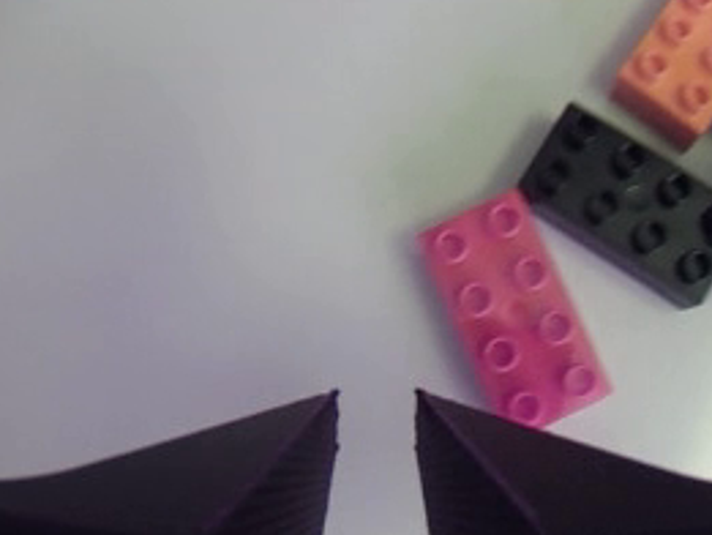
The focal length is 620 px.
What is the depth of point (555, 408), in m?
0.158
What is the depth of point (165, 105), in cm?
21.6
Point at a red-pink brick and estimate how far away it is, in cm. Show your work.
Position in the image: (511, 309)
Edges: (464, 212), (559, 418)
Span in pixels = sqrt((559 - 464)^2 + (418 - 212)^2) = 227 px
True span: about 6.2 cm
Depth = focal length * true span / span in pixels = 620 * 6.2 / 227 = 16.9 cm
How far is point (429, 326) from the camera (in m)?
0.186
